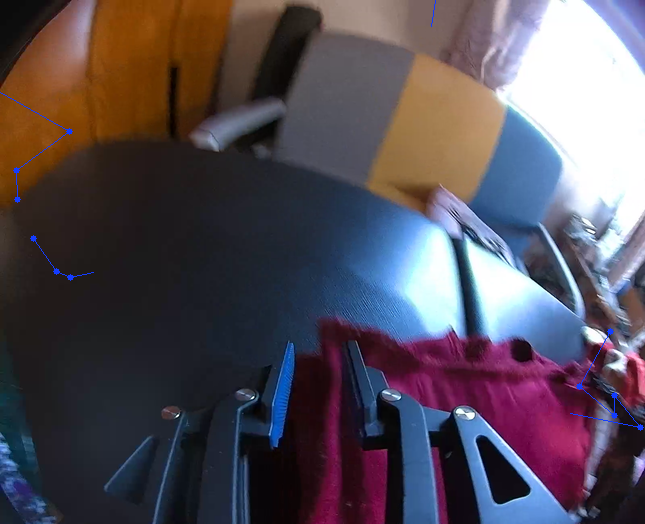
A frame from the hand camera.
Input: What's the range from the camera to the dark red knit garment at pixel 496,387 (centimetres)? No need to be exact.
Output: 16cm from the camera.
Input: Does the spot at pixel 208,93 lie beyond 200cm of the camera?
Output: no
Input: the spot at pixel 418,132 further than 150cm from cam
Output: no
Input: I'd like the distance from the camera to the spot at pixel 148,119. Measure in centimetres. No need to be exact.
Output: 64cm or so.
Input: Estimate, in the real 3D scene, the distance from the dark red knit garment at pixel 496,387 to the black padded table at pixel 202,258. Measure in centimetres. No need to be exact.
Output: That's roughly 29cm.
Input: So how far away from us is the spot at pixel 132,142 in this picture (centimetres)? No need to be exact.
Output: Somewhere near 33cm.
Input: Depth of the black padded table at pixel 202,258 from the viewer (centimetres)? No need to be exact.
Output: It's 21cm away.
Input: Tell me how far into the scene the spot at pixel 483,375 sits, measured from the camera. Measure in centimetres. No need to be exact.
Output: About 17cm.
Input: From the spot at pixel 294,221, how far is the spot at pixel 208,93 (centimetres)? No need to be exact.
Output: My estimate is 116cm.
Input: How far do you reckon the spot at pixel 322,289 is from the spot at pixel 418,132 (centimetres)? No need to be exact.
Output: Approximately 77cm.
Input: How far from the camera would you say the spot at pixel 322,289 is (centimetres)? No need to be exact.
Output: I'd say 23cm.
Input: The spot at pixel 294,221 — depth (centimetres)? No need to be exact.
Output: About 28cm from the camera.
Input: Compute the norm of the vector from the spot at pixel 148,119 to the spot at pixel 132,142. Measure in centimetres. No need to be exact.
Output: roughly 56cm
